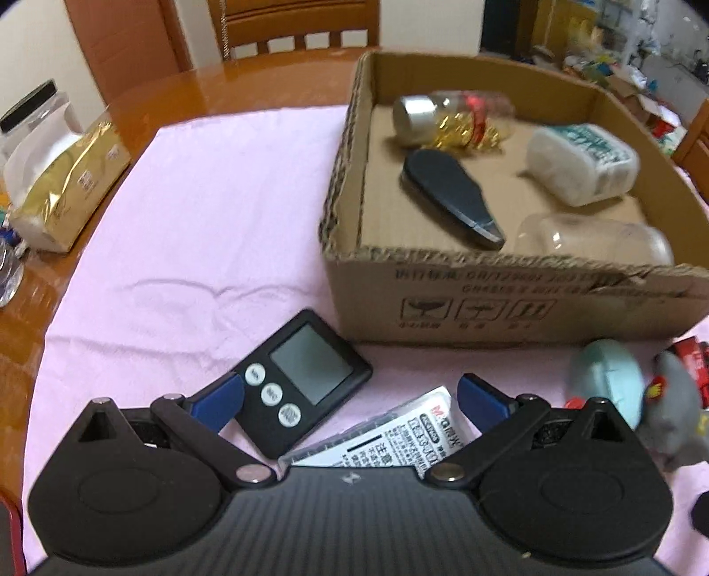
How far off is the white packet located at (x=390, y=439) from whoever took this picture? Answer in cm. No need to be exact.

The camera is separated from the white packet located at (x=390, y=439) by 14 centimeters.

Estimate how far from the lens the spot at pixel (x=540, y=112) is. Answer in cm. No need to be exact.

From the viewpoint of this photo, the spot at pixel (x=540, y=112) is 26 centimeters away.

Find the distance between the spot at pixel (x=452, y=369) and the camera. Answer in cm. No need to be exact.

The spot at pixel (x=452, y=369) lies at roughly 17 centimeters from the camera.

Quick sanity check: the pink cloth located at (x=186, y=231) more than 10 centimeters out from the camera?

yes

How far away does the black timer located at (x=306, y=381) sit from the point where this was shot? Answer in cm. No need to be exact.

The z-distance from the camera to the black timer located at (x=306, y=381) is 16 centimeters.

